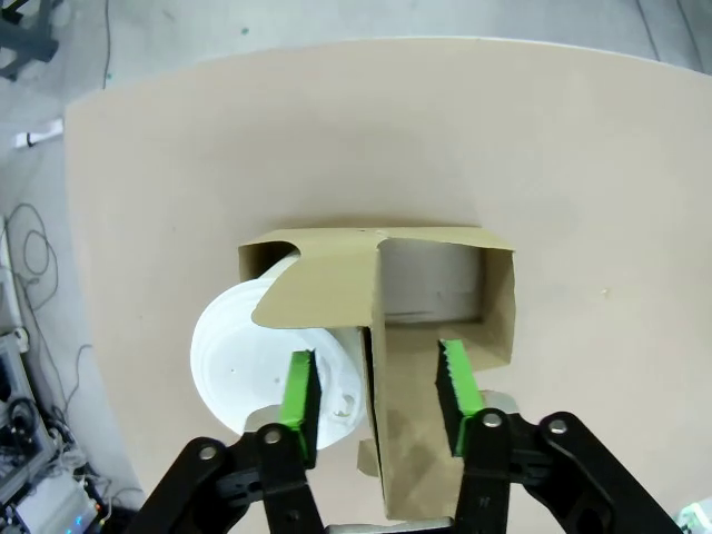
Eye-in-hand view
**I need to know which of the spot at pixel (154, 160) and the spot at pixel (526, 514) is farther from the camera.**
The spot at pixel (526, 514) is further.

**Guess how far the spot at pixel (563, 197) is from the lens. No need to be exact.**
The depth is 32 cm.

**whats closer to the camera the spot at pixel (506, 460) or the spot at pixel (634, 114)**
Going with the spot at pixel (506, 460).

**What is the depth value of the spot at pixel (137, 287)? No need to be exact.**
Roughly 35 cm.

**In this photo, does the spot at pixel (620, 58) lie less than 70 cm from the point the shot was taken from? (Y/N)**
Y

